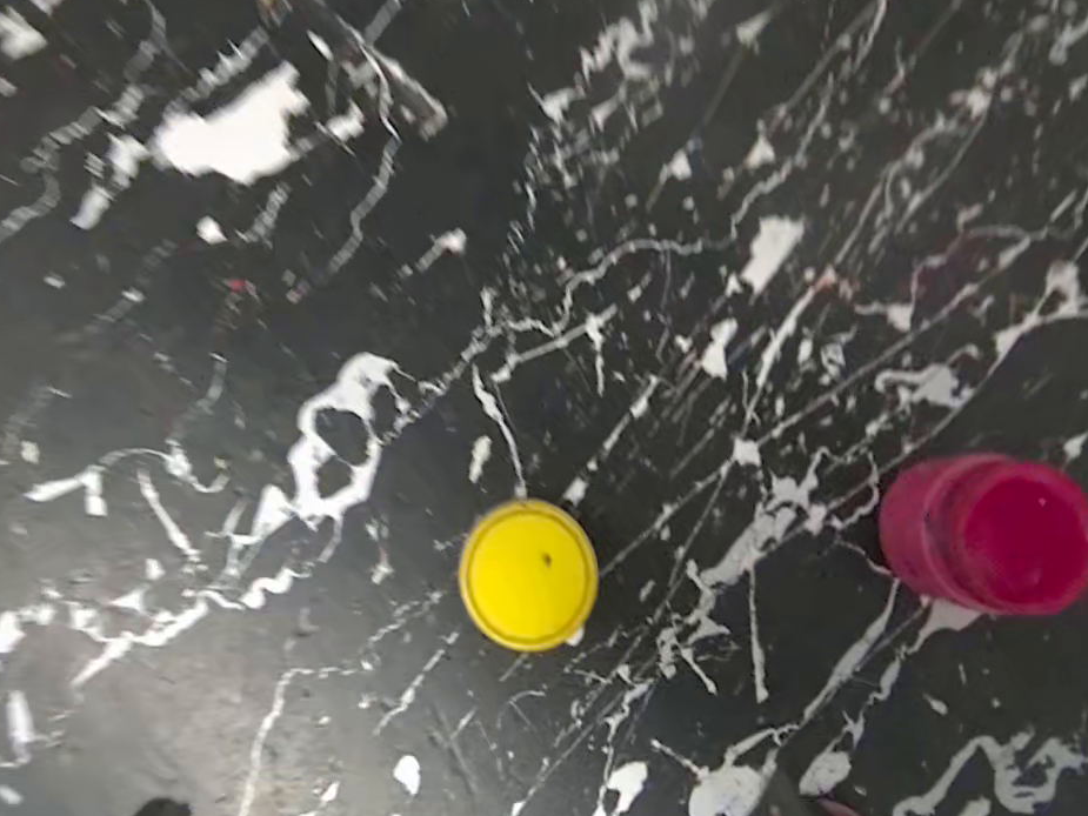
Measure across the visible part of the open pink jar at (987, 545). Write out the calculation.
Real span: about 3.2 cm
Edges: (972, 609), (1009, 455)
Span in the image = sqrt((1009 - 972)^2 + (609 - 455)^2) = 158 px
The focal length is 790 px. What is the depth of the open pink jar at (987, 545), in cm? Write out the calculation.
Distance = focal length * real span / span in the image = 790 * 3.2 / 158 = 16.0 cm
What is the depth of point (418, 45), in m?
0.216
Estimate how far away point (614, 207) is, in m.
0.210
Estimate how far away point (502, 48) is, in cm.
21.5
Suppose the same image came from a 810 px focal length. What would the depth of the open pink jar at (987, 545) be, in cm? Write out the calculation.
Distance = focal length * real span / span in the image = 810 * 3.2 / 158 = 16.4 cm
